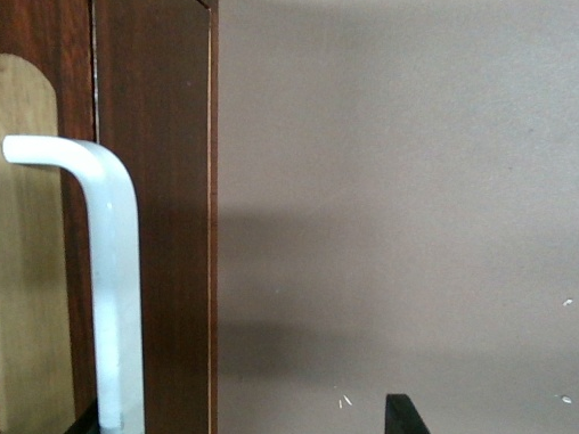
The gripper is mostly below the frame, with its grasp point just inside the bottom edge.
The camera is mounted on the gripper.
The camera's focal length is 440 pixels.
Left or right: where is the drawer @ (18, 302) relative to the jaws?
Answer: left
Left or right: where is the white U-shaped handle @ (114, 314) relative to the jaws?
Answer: left
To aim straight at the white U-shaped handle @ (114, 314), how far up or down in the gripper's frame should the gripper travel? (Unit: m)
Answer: up by 0.049 meters
